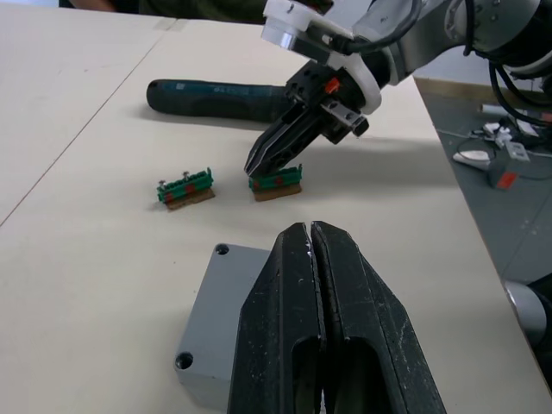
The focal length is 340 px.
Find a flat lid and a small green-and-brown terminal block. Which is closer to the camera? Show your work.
Flat lid: at (219, 305), depth: about 16.6 cm
Small green-and-brown terminal block: at (278, 181), depth: about 29.5 cm
Compare the depths: 16.6 < 29.5
Answer: flat lid
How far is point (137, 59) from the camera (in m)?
0.499
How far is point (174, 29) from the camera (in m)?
0.598
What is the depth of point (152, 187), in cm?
30.3
